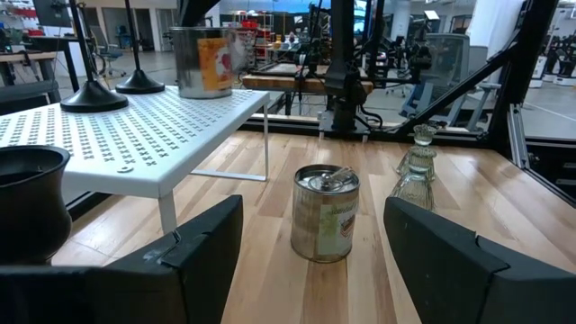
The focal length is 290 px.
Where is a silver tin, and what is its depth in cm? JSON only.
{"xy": [326, 213], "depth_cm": 30.7}
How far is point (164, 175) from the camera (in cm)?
19.2
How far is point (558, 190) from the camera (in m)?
0.513
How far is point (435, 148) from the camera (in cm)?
70.2
